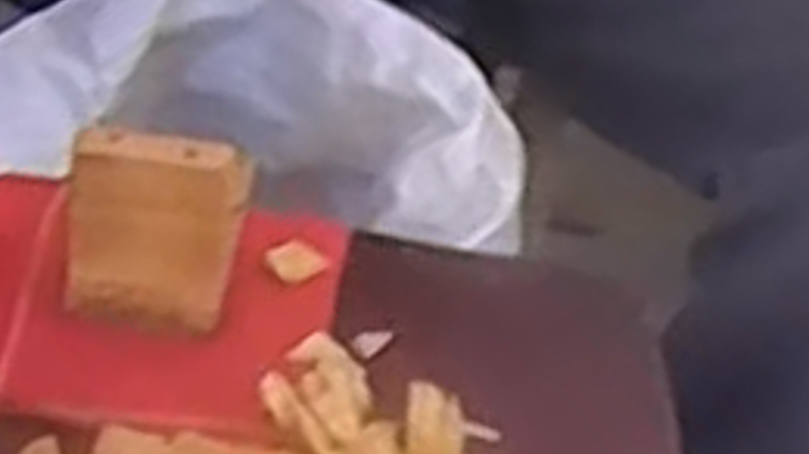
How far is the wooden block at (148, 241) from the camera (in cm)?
75.2
